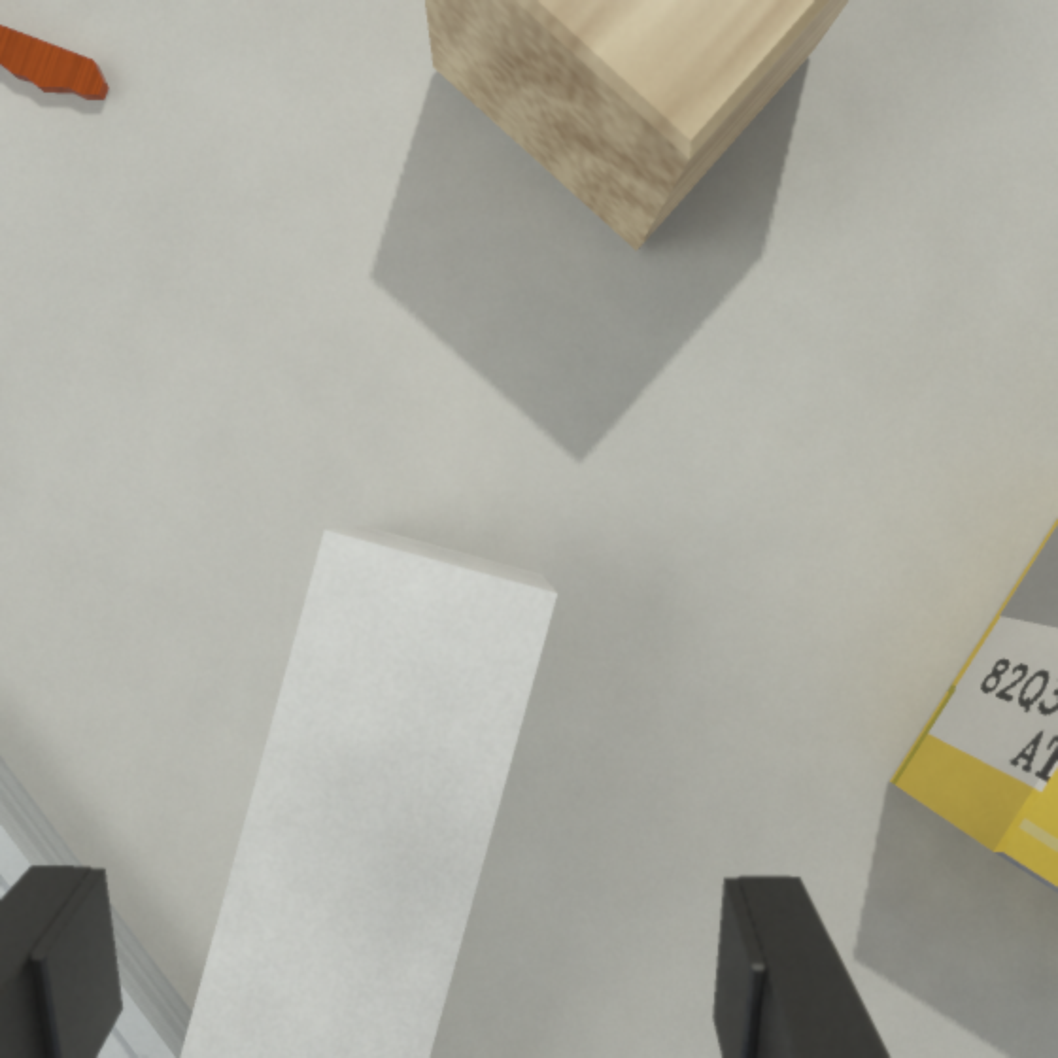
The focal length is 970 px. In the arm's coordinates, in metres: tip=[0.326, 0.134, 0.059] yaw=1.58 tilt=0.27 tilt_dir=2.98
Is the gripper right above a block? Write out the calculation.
Block: at (371, 803)
Spot straight below the gripper: (433, 840)
Error right in the picture ≈ -0.009 m
Error up in the picture ≈ 0.005 m
Picture right, in the arm's axes = (cos(yaw), sin(yaw)) = (cos(1.58), sin(1.58)) = (-0.009, 1.000)
Picture up, in the arm's axes = (-sin(yaw), cos(yaw)) = (-1.000, -0.009)
Move = error right · picture right + error up · picture up = -0.009 · (-0.009, 1.000) + 0.005 · (-1.000, -0.009) = (-0.005, -0.009) m
New position = tip + move = (0.326, 0.134) + (-0.005, -0.009) = (0.321, 0.125) m
Length of the move = √((-0.005)² + (-0.009)²) = 0.010 m
Lined up (within 0.02 m)? 0.010 < 0.02, so yes
